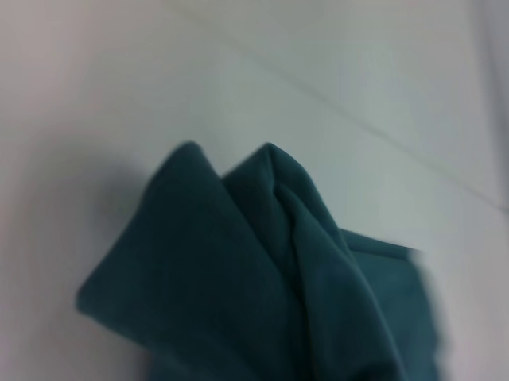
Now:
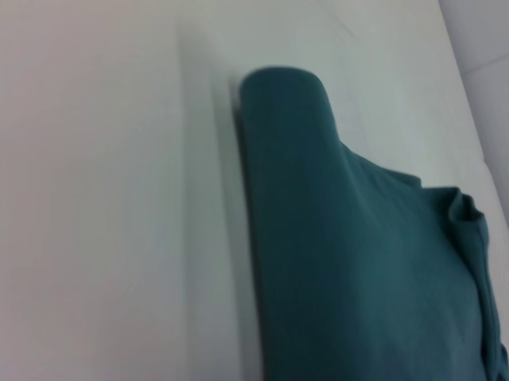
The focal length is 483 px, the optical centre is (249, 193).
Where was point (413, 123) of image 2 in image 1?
[447, 200]
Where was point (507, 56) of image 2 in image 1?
out of view
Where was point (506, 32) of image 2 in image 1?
out of view
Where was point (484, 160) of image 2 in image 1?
out of view
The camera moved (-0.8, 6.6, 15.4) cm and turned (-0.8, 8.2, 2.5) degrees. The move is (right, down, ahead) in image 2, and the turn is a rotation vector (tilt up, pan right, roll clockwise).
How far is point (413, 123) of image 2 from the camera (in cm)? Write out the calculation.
Same point in image 1: (447, 200)
Lens distortion: small
Without the rotation = (447, 200) rotated by (0.8, -8.2, -2.5) degrees = (370, 186)
Disparity in y = 186 - 123 = 63 px
Pixels from centre = 186 - 193 = -7 px
Depth = (focal length * move down - pixels from centre * move ahead) / disparity = (483 * 6.6 - (-7) * 15.4) / 63 = (3187.8 - (-107.8)) / 63 = 3295.6 / 63 = 52.3 cm
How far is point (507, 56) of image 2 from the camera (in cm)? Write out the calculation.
Same point in image 1: out of view, so can't triangulate
Depth by eye ≈ 82.6 cm
